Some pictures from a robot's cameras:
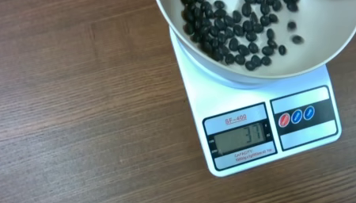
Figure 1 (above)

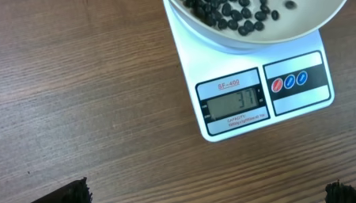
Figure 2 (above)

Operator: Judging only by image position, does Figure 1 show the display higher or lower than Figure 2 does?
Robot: lower
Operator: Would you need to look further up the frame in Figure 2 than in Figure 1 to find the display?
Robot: yes
